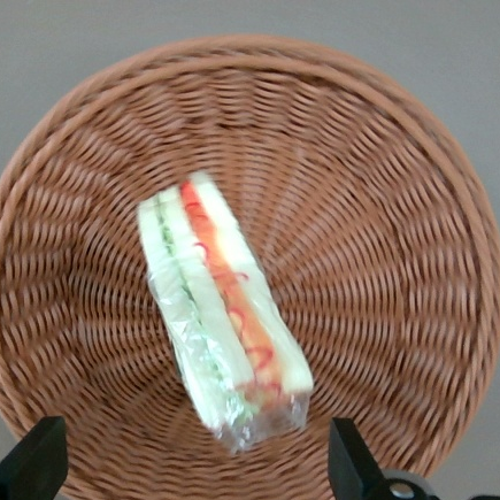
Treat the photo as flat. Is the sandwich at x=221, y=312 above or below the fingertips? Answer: above
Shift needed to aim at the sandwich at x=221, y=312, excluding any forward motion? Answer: 0.01 m to the right / 0.03 m up
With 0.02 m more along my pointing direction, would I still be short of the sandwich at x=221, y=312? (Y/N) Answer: Y
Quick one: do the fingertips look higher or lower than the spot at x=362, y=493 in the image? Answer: higher
